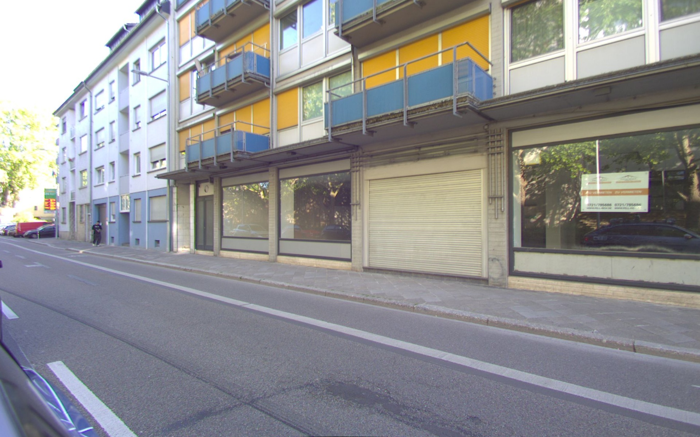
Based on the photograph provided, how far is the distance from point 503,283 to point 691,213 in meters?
14.6

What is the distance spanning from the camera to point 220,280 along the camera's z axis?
10509mm

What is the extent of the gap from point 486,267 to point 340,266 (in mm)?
4416

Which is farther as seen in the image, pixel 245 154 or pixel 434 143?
pixel 245 154

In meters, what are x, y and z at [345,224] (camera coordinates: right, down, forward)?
(0.02, 0.41, 21.93)

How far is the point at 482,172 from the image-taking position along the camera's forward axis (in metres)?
8.23

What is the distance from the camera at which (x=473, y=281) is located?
830 centimetres

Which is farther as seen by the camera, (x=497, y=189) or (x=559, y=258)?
(x=497, y=189)

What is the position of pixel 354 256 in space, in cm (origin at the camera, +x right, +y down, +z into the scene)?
(30, 112, 1058)

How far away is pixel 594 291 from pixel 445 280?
298 cm

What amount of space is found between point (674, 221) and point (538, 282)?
14.2 meters

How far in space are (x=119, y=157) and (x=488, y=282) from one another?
2552 centimetres

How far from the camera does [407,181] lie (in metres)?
9.55

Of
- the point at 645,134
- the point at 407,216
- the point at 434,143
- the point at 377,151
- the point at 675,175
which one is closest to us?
the point at 645,134

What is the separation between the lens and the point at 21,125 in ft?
243

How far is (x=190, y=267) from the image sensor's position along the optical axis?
13.1 meters

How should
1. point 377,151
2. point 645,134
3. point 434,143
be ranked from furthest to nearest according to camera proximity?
point 377,151
point 434,143
point 645,134

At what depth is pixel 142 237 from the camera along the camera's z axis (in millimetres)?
21566

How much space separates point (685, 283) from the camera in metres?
6.01

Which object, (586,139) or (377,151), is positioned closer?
(586,139)

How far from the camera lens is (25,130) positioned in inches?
2980

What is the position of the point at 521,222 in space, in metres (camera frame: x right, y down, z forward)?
(3.98, 0.11, 8.18)

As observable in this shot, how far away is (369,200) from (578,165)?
25.5 ft
